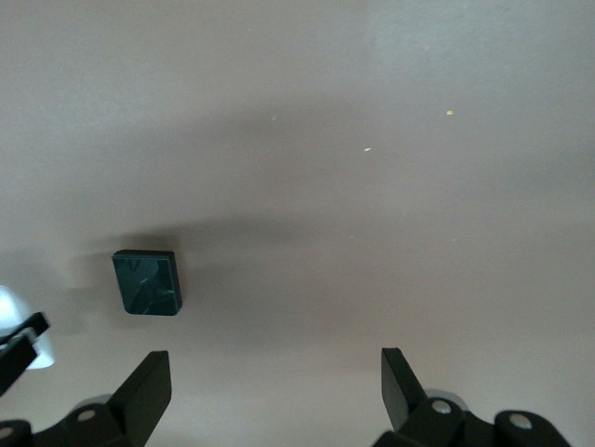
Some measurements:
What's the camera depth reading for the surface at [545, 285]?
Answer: 397 millimetres.
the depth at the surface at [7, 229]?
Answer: 439 millimetres.
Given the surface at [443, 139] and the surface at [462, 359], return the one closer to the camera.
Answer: The surface at [443, 139].
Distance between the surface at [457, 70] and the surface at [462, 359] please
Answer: 338 millimetres.
